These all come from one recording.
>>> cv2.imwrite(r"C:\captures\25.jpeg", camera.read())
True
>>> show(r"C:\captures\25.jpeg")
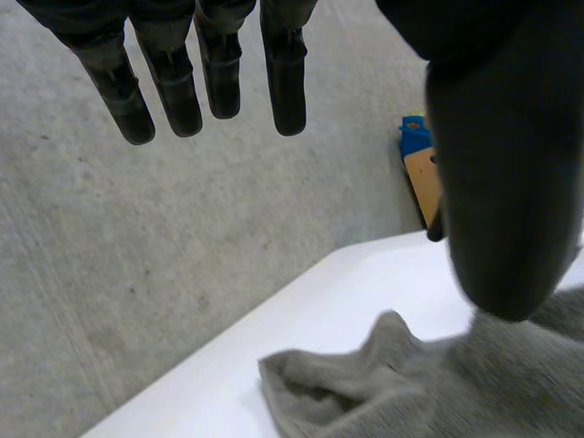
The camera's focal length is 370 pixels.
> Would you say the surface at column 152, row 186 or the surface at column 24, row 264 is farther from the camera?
the surface at column 152, row 186
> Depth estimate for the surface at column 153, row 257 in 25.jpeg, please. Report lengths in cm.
around 65.7 centimeters
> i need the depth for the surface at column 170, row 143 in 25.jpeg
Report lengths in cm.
around 72.9 centimeters
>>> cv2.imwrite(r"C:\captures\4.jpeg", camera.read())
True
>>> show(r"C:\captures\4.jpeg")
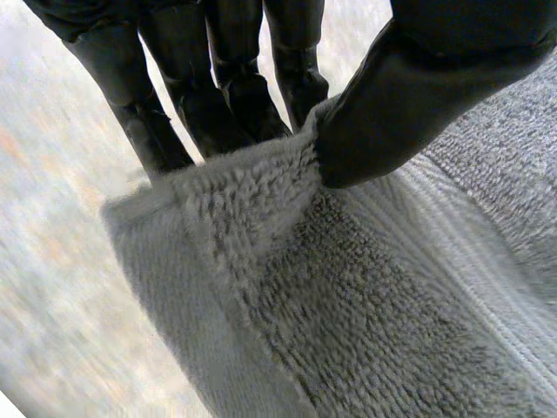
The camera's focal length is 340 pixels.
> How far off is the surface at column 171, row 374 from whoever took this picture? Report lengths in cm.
around 57.6 centimeters
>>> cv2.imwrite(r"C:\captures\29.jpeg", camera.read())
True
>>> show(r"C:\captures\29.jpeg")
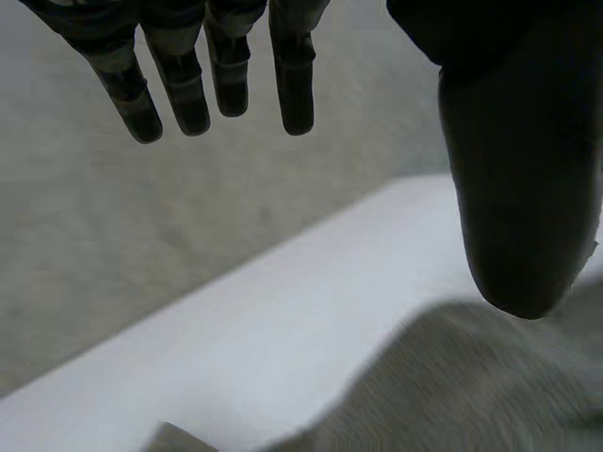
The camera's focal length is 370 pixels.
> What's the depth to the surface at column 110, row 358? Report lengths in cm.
around 51.8 centimeters
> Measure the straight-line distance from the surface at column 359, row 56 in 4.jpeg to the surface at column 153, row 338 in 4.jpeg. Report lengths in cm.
around 70.1 centimeters
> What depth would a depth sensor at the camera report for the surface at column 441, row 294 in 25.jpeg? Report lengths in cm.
around 50.3 centimeters
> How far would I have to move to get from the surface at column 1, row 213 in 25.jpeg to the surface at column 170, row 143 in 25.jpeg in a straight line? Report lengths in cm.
around 30.5 centimeters
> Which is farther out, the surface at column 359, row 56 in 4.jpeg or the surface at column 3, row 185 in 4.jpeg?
the surface at column 359, row 56 in 4.jpeg
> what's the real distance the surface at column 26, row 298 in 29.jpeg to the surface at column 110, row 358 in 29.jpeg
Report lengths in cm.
around 14.0 centimeters
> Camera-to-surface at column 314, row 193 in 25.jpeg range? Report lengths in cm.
around 102.1 centimeters
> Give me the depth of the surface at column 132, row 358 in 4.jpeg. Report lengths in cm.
around 56.0 centimeters
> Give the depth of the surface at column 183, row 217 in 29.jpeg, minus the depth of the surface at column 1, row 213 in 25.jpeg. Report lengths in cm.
12.3 centimeters
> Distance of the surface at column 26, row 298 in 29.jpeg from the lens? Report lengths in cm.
around 50.6 centimeters
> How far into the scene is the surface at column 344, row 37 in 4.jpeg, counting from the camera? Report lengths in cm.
around 74.1 centimeters
